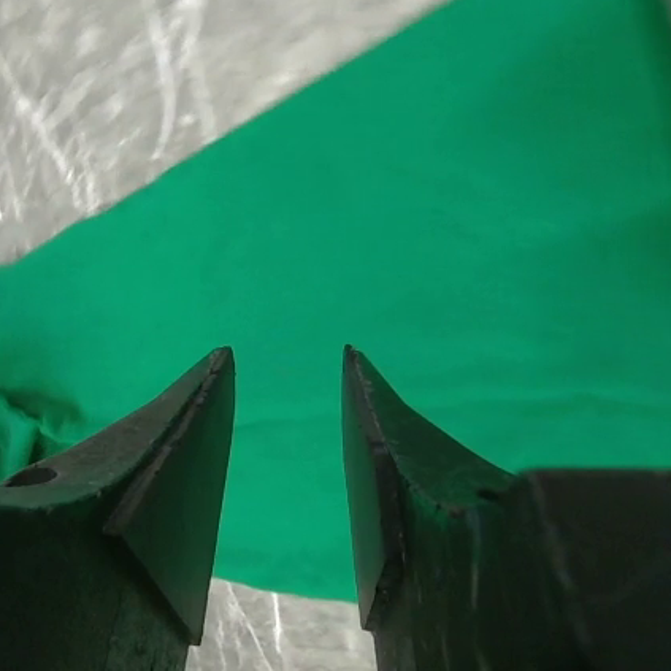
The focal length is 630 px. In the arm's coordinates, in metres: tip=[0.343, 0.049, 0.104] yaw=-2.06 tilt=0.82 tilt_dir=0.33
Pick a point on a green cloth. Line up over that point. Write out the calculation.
Green cloth: at (502, 203)
Going straight down, the gripper lands at: (458, 269)
Error right in the image: about 0.013 m
Error up in the image: about 0.025 m
Image right, in the arm's axes = (cos(yaw), sin(yaw)) = (cos(-2.06), sin(-2.06)) = (-0.470, -0.883)
Image up, in the arm's axes = (-sin(yaw), cos(yaw)) = (0.883, -0.470)
Move = error right * image right + error up * image up = 0.013 * (-0.470, -0.883) + 0.025 * (0.883, -0.470) = (0.016, -0.023) m
Target = tip + move = (0.343, 0.049) + (0.016, -0.023) = (0.359, 0.026) m
Distance to move = sqrt(0.016^2 + (-0.023)^2) = 0.028 m
Lined up before the move (within 0.02 m)? 0.028 >= 0.02, so no
